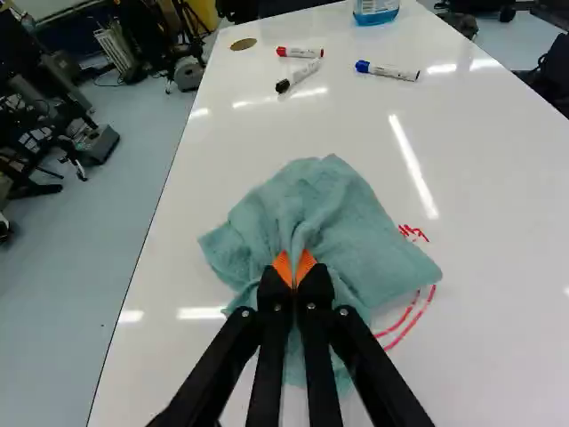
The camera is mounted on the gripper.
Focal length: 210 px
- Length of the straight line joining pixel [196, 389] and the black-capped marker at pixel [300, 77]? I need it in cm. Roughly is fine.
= 50
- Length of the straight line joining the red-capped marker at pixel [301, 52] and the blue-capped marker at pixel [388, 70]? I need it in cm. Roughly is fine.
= 21
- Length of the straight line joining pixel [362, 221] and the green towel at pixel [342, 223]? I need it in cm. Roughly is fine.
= 2
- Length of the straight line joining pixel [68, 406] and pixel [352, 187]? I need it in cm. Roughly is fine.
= 145
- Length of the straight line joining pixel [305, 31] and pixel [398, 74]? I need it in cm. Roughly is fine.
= 35
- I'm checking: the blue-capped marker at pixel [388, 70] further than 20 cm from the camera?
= yes
